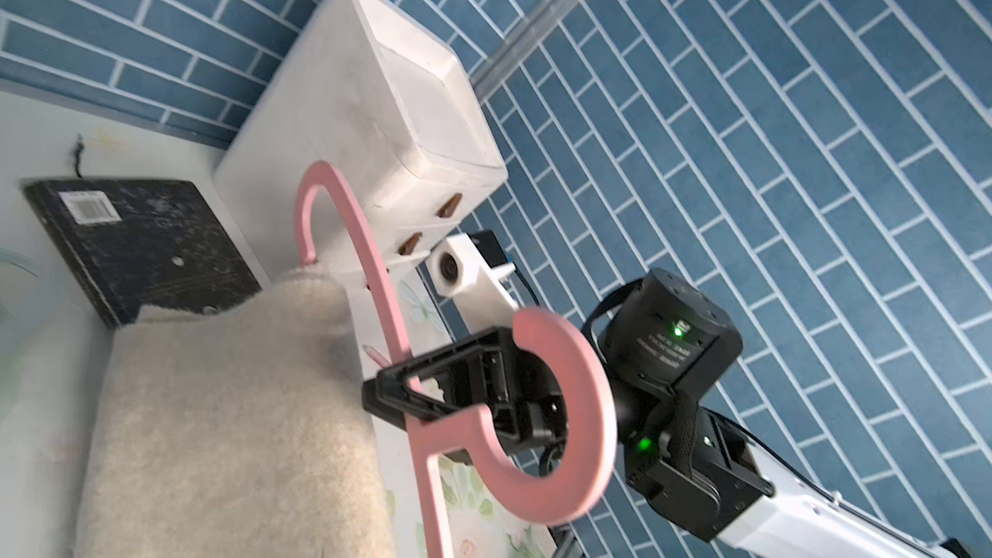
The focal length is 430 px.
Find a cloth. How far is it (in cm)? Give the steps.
Pixel: (234, 491)
Endpoints: (86, 476), (380, 476)
Size in the image = 380 - 86 = 294 px
Physical size ≈ 19.9 cm
Distance = focal length × physical size / size in the image = 430 × 19.9 / 294 = 29.1 cm
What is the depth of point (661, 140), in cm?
65.7
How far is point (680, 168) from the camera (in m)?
0.647
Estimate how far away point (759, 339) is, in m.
0.607
